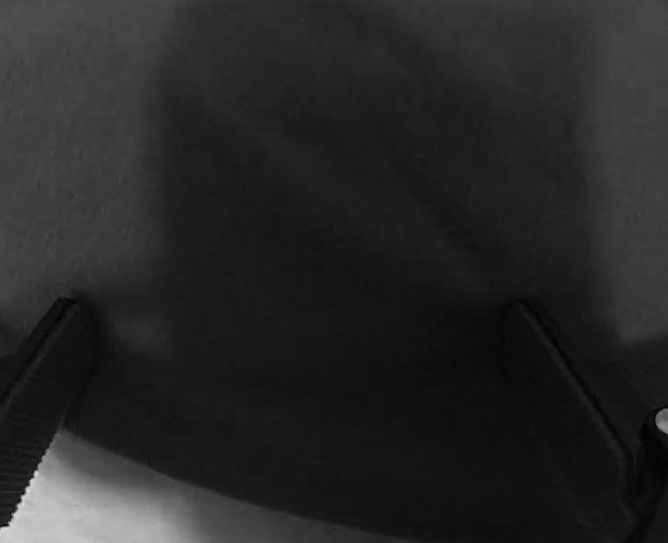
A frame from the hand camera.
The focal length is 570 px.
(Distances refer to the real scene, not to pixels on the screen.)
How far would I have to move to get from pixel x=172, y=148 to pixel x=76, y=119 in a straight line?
2.2 centimetres.
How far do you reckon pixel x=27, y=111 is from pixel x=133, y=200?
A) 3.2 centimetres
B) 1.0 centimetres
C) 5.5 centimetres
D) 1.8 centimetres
A) 3.2 centimetres
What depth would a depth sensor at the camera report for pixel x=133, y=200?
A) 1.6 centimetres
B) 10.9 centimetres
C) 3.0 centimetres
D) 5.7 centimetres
B) 10.9 centimetres
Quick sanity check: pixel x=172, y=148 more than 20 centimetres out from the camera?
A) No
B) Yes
A) No
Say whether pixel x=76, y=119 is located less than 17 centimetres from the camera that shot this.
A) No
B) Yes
B) Yes
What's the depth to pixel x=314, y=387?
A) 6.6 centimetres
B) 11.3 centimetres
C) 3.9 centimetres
B) 11.3 centimetres
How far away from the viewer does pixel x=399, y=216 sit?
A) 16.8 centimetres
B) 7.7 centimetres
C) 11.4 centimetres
C) 11.4 centimetres
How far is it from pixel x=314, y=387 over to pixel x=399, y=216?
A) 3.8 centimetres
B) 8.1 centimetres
A) 3.8 centimetres
